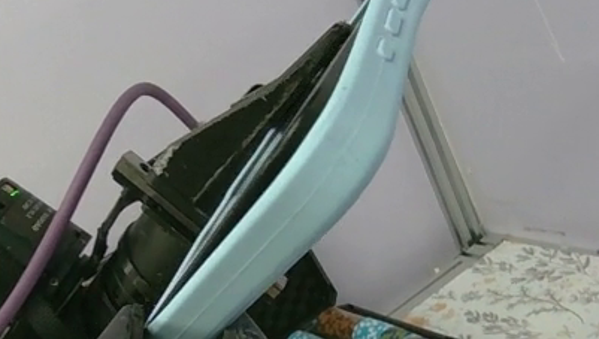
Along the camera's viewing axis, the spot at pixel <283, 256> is 11.2cm out.
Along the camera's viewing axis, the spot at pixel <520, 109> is 82.1cm out.
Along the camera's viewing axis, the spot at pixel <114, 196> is 75.4cm out.
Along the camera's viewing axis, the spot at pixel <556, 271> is 81.0cm out.
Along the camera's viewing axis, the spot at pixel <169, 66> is 78.8cm out.
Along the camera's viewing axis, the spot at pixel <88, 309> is 28.8cm out.
